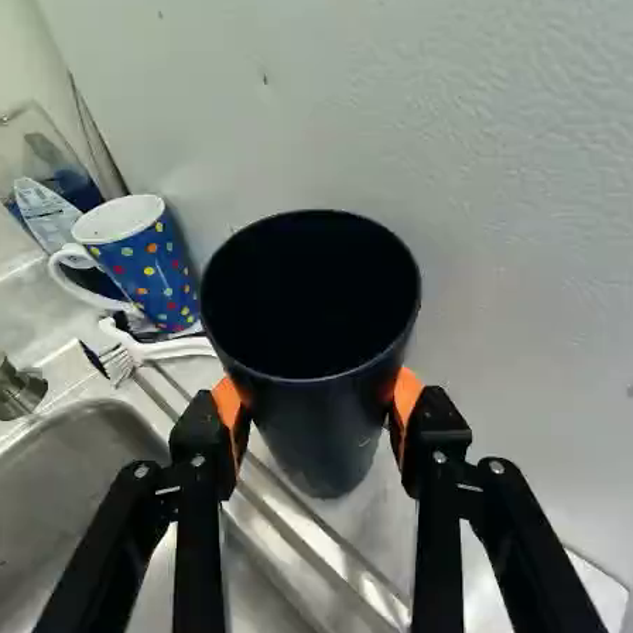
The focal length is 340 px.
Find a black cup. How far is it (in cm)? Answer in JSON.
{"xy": [312, 291], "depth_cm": 17.6}
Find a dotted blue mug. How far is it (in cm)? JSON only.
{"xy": [127, 236], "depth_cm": 30.9}
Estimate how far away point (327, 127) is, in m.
0.16
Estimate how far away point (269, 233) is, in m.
0.16
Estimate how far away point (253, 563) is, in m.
0.25
